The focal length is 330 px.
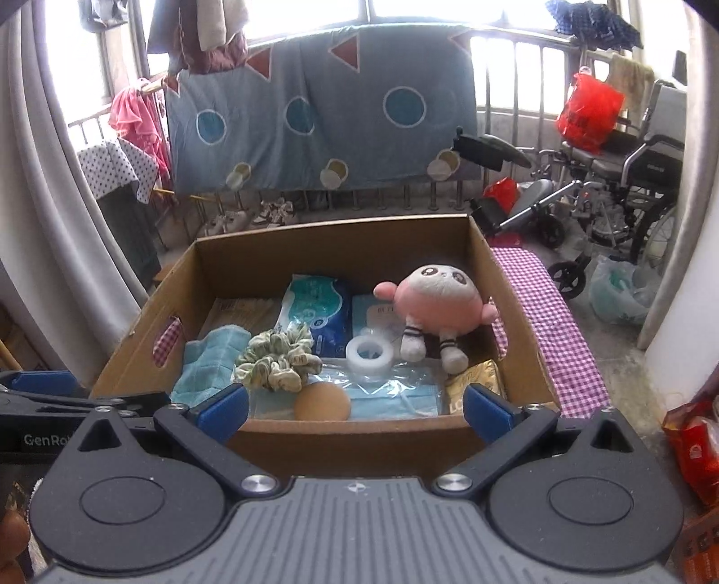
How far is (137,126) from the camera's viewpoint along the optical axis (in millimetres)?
1451

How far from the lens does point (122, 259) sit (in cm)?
104.8

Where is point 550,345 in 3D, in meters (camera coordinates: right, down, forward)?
(0.232, 0.045, 0.357)

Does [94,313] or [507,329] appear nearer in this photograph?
[507,329]

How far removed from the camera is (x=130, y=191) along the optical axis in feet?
3.959

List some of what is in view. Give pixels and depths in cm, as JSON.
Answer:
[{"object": "pink round plush doll", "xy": [438, 306], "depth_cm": 32.3}, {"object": "brown cardboard box", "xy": [342, 243], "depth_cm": 40.5}]

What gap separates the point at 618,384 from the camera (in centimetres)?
76.7

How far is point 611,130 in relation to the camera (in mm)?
862

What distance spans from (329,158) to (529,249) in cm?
107.4

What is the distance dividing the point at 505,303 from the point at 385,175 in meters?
1.506

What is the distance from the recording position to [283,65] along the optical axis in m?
1.302

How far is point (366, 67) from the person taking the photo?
4.194ft

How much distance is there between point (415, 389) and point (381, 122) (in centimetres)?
150.7

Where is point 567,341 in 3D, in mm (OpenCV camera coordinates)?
(261, 42, 359)

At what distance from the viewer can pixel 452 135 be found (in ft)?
4.714

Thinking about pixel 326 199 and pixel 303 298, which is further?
pixel 326 199

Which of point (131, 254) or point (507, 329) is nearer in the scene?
point (507, 329)

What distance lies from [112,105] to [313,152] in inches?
55.25
